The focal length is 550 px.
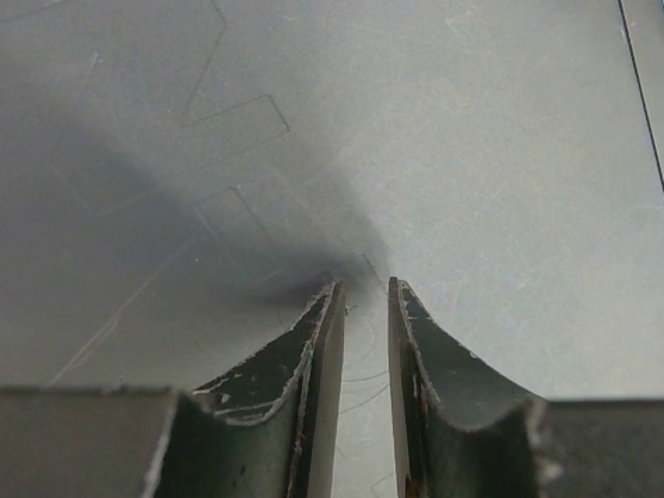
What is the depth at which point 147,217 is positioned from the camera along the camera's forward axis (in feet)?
0.43

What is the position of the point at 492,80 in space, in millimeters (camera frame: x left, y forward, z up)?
(-45, 147, 47)

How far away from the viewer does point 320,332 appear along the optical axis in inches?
4.26

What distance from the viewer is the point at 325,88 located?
5.23 inches

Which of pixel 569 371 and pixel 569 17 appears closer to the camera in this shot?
pixel 569 17

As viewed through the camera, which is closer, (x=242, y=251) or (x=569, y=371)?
(x=242, y=251)

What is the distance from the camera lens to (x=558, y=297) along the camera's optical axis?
18.3 centimetres

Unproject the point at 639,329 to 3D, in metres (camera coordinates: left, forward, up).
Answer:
(-0.118, 0.204, -0.031)

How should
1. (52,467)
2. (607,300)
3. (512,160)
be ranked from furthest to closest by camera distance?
1. (607,300)
2. (512,160)
3. (52,467)

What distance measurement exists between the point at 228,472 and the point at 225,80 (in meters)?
0.10

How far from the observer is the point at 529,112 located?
15.4 centimetres

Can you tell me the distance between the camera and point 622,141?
170mm

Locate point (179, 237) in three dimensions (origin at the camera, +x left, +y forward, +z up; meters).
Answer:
(0.036, 0.134, 0.003)

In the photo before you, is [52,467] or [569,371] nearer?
[52,467]

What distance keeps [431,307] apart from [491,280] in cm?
2.2

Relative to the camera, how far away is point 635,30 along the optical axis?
157 mm

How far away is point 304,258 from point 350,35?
0.06 metres

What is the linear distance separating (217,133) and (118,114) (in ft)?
0.07

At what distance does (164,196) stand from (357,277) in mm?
56

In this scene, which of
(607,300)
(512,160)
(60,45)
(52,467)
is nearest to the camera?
(52,467)

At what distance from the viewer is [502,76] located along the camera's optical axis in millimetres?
148

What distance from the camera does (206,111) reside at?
0.13 m

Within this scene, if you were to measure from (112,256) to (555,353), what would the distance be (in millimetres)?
149
